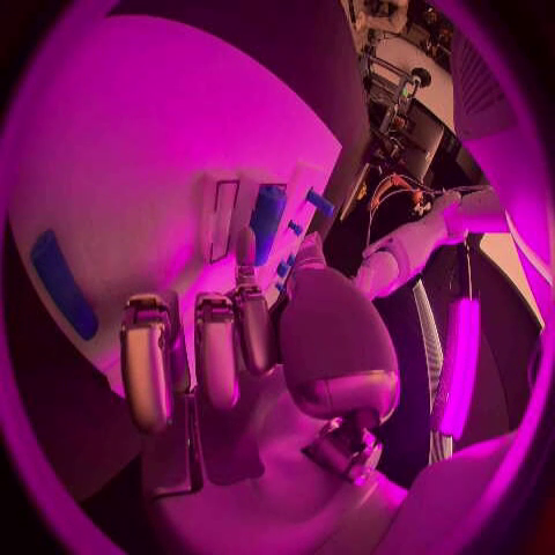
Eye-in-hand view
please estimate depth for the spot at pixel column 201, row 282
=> 13.7cm.
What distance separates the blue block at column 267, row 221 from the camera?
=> 12.5cm.
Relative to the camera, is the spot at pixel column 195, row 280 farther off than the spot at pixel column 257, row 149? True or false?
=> True.
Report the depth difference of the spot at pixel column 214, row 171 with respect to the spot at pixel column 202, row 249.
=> -2.7cm.
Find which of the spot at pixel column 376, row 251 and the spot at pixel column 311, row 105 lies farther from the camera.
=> The spot at pixel column 376, row 251.
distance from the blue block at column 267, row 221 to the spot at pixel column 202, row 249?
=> 5.6cm.
